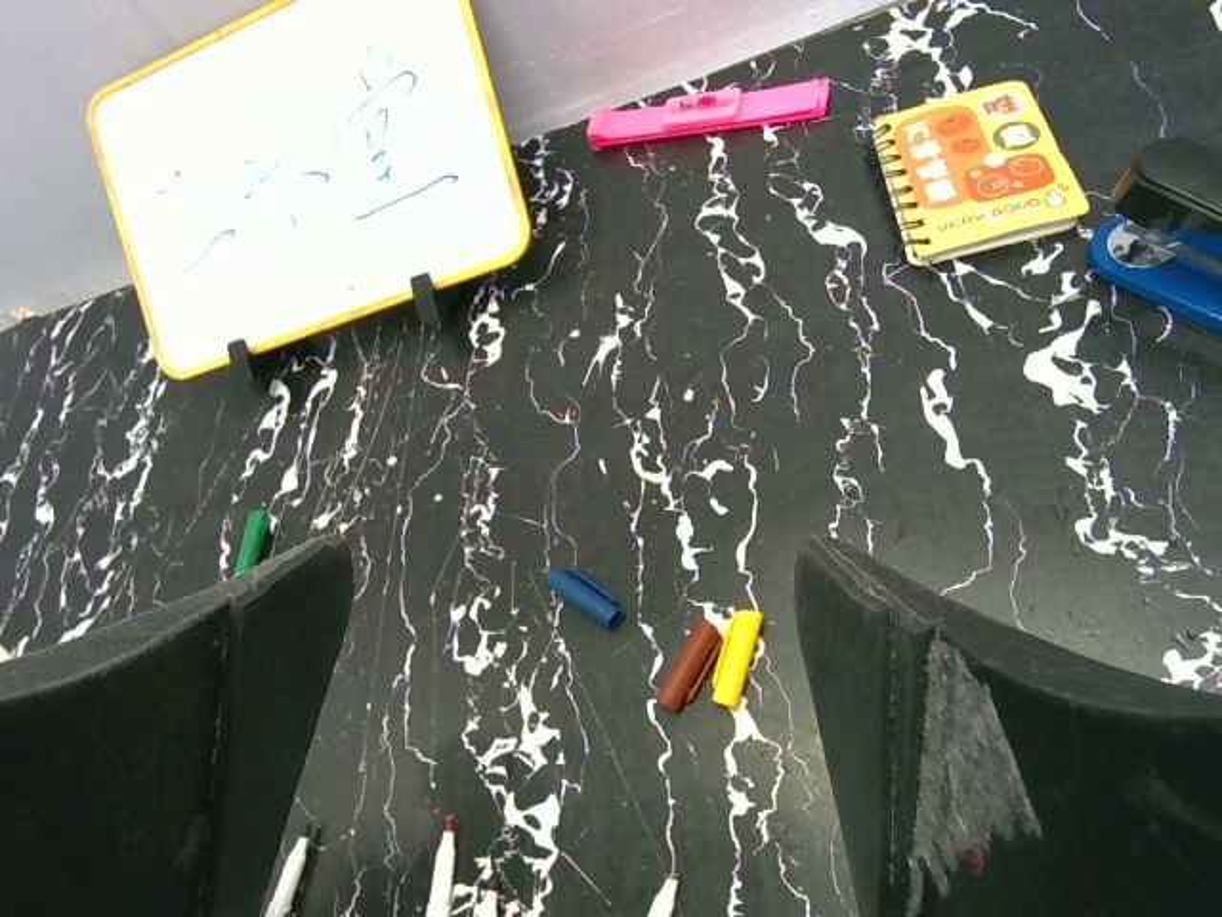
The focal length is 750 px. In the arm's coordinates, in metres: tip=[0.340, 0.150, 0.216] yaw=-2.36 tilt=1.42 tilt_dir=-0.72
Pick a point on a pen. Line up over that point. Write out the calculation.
Pen: pixel (443, 868)
Going straight down, the gripper lands at: (779, 727)
Offset right in the picture: about -0.153 m
Offset up in the picture: about -0.049 m
Picture right, in the arm's axes = (cos(yaw), sin(yaw)) = (cos(-2.36), sin(-2.36)) = (-0.710, -0.704)
Picture up, in the arm's axes = (-sin(yaw), cos(yaw)) = (0.704, -0.710)
Move = offset right * picture right + offset up * picture up = -0.153 * (-0.710, -0.704) + (-0.049) * (0.704, -0.710) = (0.074, 0.143) m
New position = tip + move = (0.340, 0.150) + (0.074, 0.143) = (0.414, 0.293) m
Length of the move = sqrt(0.074^2 + 0.143^2) = 0.161 m
Lined up before the move (within 0.02 m)? 0.161 >= 0.02, so no
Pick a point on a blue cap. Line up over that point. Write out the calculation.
Blue cap: pixel (575, 587)
Going straight down, the gripper lands at: (779, 727)
Offset right in the picture: about -0.088 m
Offset up in the picture: about 0.070 m
Picture right, in the arm's axes = (cos(yaw), sin(yaw)) = (cos(-2.36), sin(-2.36)) = (-0.710, -0.704)
Picture up, in the arm's axes = (-sin(yaw), cos(yaw)) = (0.704, -0.710)
Move = offset right * picture right + offset up * picture up = -0.088 * (-0.710, -0.704) + 0.070 * (0.704, -0.710) = (0.112, 0.012) m
New position = tip + move = (0.340, 0.150) + (0.112, 0.012) = (0.452, 0.162) m
Length of the move = sqrt(0.112^2 + 0.012^2) = 0.113 m
Lined up before the move (within 0.02 m)? 0.113 >= 0.02, so no
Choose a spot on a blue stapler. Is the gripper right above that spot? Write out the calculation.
Blue stapler: pixel (1159, 249)
Going straight down, the gripper lands at: (779, 727)
Offset right in the picture: about 0.193 m
Offset up in the picture: about 0.183 m
Picture right, in the arm's axes = (cos(yaw), sin(yaw)) = (cos(-2.36), sin(-2.36)) = (-0.710, -0.704)
Picture up, in the arm's axes = (-sin(yaw), cos(yaw)) = (0.704, -0.710)
Move = offset right * picture right + offset up * picture up = 0.193 * (-0.710, -0.704) + 0.183 * (0.704, -0.710) = (-0.008, -0.266) m
New position = tip + move = (0.340, 0.150) + (-0.008, -0.266) = (0.332, -0.116) m
Length of the move = sqrt((-0.008)^2 + (-0.266)^2) = 0.266 m
Lined up (within 0.02 m)? 0.266 >= 0.02, so no
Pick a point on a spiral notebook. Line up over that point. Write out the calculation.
Spiral notebook: pixel (978, 172)
Going straight down, the gripper lands at: (779, 727)
Offset right in the picture: about 0.136 m
Offset up in the picture: about 0.258 m
Picture right, in the arm's axes = (cos(yaw), sin(yaw)) = (cos(-2.36), sin(-2.36)) = (-0.710, -0.704)
Picture up, in the arm's axes = (-sin(yaw), cos(yaw)) = (0.704, -0.710)
Move = offset right * picture right + offset up * picture up = 0.136 * (-0.710, -0.704) + 0.258 * (0.704, -0.710) = (0.085, -0.279) m
New position = tip + move = (0.340, 0.150) + (0.085, -0.279) = (0.425, -0.129) m
Length of the move = sqrt(0.085^2 + (-0.279)^2) = 0.292 m
Lined up before the move (within 0.02 m)? 0.292 >= 0.02, so no
